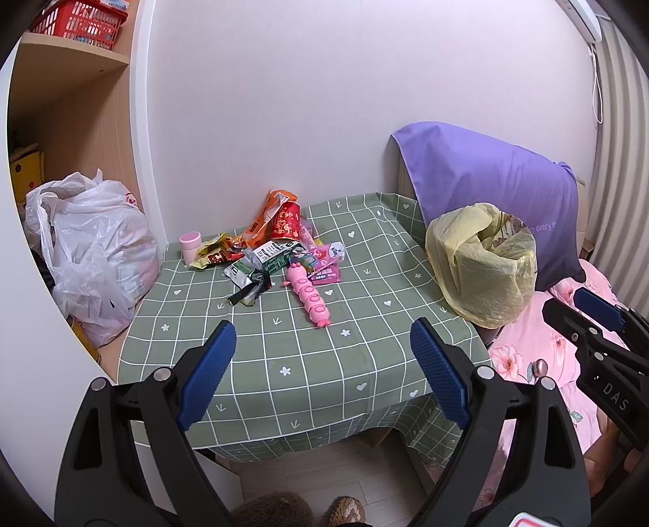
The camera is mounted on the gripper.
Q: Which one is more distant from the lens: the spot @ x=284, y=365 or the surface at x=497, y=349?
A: the surface at x=497, y=349
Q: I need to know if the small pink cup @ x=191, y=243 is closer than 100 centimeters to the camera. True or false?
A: true
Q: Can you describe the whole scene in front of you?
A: A table with a green checked cloth stands against a pale wall, with colorful snack packages, a pink cup and a pink segmented toy on it. To the left are shelves with a bulging white plastic bag, and to the right are a pale yellow bag, a purple cloth draped over a chair back and pink floral fabric. Black gripper jaws with blue pads reach in from the bottom of the view.
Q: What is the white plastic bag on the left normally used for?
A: It is normally used for carrying or holding things, such as shopping.
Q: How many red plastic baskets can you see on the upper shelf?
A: There is one red basket on the upper shelf.
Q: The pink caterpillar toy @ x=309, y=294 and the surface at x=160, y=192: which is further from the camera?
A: the surface at x=160, y=192
